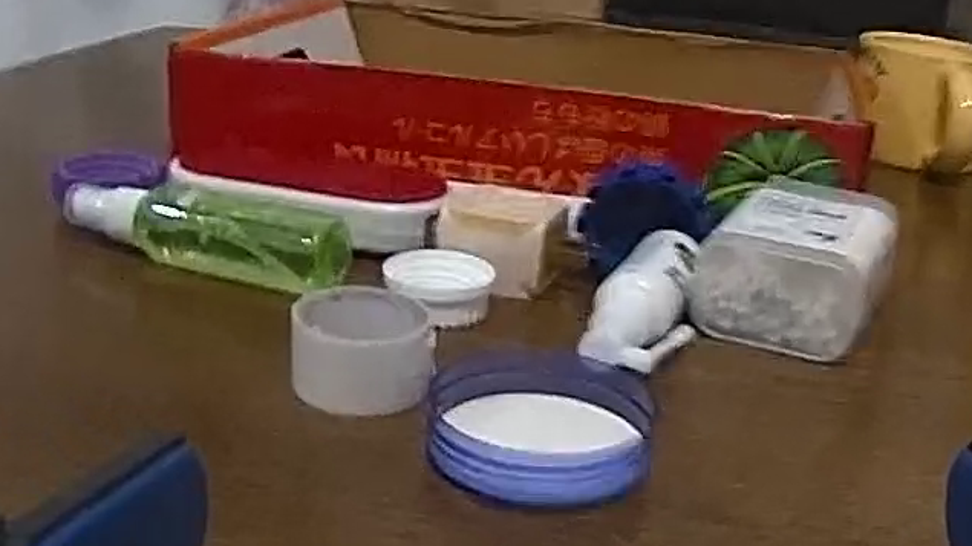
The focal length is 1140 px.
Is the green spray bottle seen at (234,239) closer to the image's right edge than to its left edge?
No.
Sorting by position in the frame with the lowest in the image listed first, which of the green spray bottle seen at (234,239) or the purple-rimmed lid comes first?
The purple-rimmed lid.
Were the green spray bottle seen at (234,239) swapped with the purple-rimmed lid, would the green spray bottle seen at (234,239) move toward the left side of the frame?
No.
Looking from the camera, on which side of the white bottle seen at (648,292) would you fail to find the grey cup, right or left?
Right.
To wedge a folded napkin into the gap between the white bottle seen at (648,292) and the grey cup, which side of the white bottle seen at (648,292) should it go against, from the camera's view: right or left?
Left.
